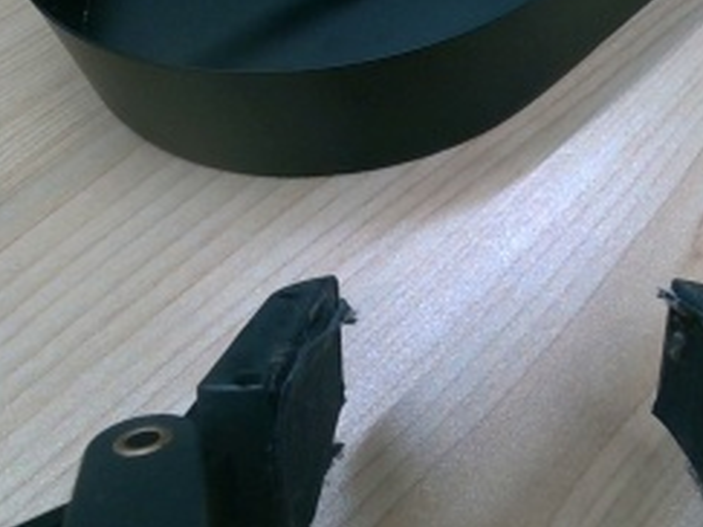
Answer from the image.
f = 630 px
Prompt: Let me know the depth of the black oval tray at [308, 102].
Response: approx. 0.131 metres

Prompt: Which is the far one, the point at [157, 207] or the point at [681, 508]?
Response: the point at [157, 207]

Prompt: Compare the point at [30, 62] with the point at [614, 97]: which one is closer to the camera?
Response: the point at [614, 97]

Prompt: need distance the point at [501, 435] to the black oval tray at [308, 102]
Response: approx. 0.076 metres

